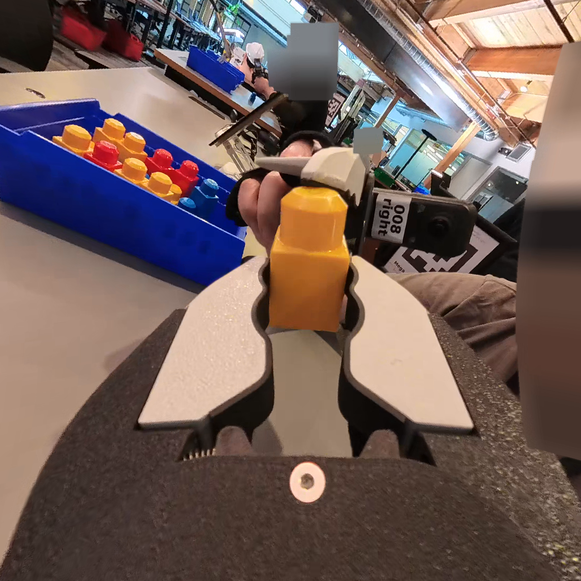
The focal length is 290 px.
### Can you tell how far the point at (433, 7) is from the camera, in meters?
4.223 m, roughly.

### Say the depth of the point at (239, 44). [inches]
Looks like 166.7 in.

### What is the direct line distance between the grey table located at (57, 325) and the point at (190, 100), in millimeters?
1554 mm

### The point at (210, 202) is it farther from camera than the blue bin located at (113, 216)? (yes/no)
Yes.

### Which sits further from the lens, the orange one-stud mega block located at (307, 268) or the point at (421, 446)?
The orange one-stud mega block located at (307, 268) is deeper.

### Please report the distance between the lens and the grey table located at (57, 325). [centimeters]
Looks like 29.1 cm.

